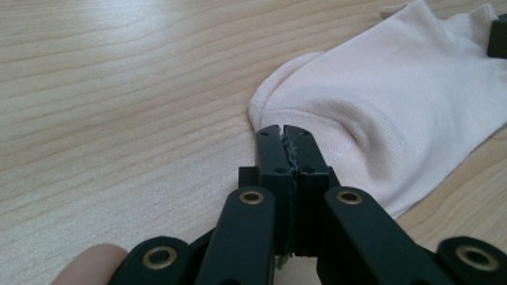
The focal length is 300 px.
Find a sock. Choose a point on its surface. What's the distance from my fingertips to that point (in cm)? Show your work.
Where the fingertips would meet: pixel (277, 166), depth ≈ 11.4 cm
Sock: pixel (400, 97), depth ≈ 14.0 cm
Ahead = object depth − fingertip depth = 14.0 − 11.4 = 2.6 cm
Right of the fingertips ≈ 6.1 cm
Down from the fingertips ≈ -3.1 cm
Distance = √(ahead² + right² + down²) = √(2.6² + 6.1² + (-3.1)²) = 7.3 cm
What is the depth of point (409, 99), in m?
0.140
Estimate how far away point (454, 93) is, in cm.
15.9
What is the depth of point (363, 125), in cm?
10.8
